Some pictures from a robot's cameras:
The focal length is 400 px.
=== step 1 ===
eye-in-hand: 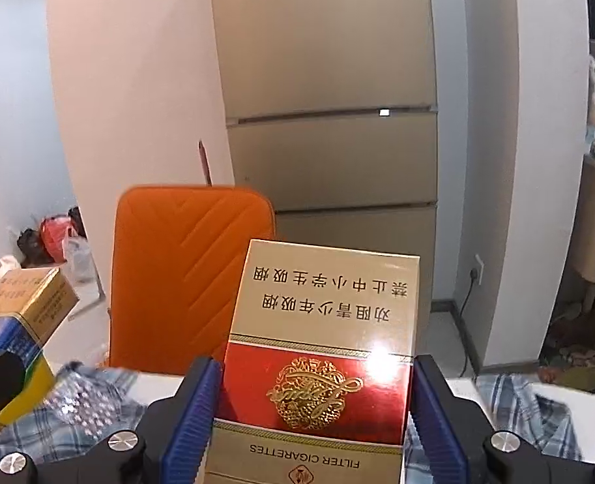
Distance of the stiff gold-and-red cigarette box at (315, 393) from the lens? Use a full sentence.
The camera sees the stiff gold-and-red cigarette box at (315, 393) at a depth of 10.2 cm.

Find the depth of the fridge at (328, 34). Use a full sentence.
From the viewpoint of this photo, the fridge at (328, 34) is 83.6 cm away.

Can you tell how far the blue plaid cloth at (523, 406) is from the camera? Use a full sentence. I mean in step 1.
The blue plaid cloth at (523, 406) is at a depth of 35.3 cm.

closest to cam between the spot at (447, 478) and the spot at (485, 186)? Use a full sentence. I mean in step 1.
Of the spot at (447, 478) and the spot at (485, 186), nearest the camera position is the spot at (447, 478).

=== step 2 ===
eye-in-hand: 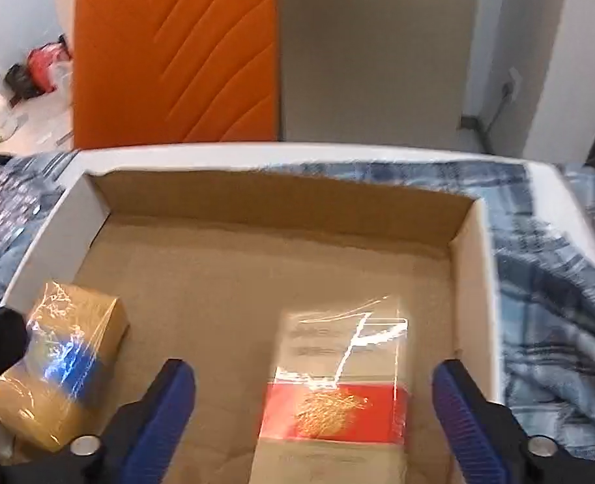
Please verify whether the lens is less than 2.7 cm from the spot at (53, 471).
Nope.

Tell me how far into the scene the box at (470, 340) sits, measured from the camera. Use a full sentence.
Relative to the camera, the box at (470, 340) sits at a depth of 16.5 cm.

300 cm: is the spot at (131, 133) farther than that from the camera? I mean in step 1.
Nope.

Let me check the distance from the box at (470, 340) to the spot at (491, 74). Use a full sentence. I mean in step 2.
distance from the box at (470, 340) to the spot at (491, 74) is roughly 141.3 cm

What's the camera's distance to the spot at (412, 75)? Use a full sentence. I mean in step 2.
Seen from the camera, the spot at (412, 75) lies at a depth of 85.3 cm.

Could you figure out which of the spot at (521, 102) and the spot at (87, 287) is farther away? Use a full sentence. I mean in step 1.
Depth comparison of the spot at (521, 102) and the spot at (87, 287): the farther is the spot at (87, 287).

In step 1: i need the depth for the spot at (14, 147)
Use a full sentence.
In camera coordinates, the spot at (14, 147) has a depth of 246.8 cm.

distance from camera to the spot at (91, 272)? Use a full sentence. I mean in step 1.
Measured from the camera, the spot at (91, 272) is 227.7 cm away.

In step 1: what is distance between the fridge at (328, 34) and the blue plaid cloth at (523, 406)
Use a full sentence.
The Euclidean distance from the fridge at (328, 34) to the blue plaid cloth at (523, 406) measures 83.1 cm.

